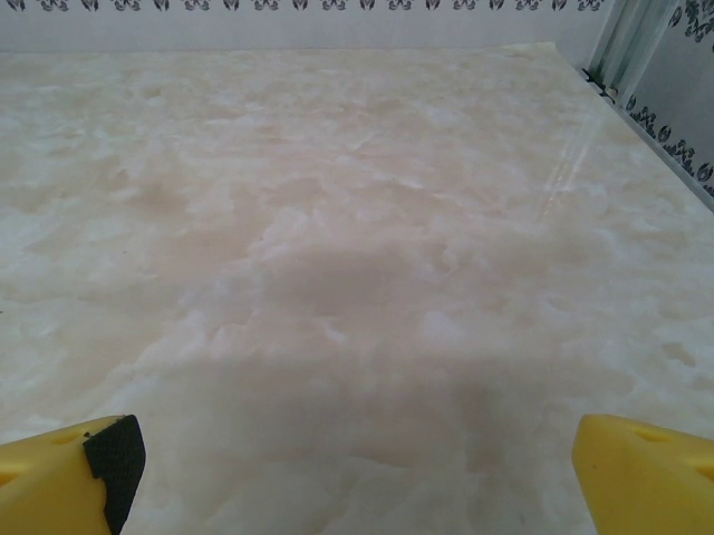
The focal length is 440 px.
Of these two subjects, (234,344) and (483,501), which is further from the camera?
(234,344)

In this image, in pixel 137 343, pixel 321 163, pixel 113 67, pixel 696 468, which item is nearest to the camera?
pixel 696 468

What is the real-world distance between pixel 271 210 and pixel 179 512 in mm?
161

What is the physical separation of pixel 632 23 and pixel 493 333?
0.378 meters

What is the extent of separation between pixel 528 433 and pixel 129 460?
143mm

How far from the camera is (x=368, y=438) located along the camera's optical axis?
0.553 feet

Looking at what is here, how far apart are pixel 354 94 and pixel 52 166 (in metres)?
0.221

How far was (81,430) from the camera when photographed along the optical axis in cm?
8.3

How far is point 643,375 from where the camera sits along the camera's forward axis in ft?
0.623

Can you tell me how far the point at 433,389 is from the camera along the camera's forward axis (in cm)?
18.3

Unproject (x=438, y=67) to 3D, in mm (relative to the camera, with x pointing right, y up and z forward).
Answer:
(74, 185, 394)

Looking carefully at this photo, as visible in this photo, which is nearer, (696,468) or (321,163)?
(696,468)

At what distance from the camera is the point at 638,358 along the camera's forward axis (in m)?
0.196

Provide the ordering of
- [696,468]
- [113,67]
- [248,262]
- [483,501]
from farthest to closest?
[113,67], [248,262], [483,501], [696,468]

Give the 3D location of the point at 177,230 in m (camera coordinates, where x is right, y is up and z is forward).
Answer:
(-0.100, 0.023, 0.243)

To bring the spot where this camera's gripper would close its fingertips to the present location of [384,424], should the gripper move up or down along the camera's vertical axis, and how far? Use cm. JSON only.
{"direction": "down", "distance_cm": 2.4}

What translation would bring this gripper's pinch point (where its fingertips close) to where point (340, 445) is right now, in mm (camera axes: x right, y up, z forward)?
(-7, -31, 73)

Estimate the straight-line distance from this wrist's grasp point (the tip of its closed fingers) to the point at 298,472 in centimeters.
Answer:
8.0

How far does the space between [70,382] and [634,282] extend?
27.0 cm

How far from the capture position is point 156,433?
16.8 cm

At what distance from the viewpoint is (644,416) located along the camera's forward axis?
0.177m

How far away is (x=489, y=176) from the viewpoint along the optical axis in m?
0.285

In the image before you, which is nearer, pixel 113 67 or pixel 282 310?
pixel 282 310

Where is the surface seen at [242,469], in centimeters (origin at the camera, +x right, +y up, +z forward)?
(-4.2, -7.2, 16.0)

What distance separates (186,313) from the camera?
206 mm

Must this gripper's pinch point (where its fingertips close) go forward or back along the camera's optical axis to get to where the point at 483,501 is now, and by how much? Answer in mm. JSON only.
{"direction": "forward", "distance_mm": 61}

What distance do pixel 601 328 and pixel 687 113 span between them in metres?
0.282
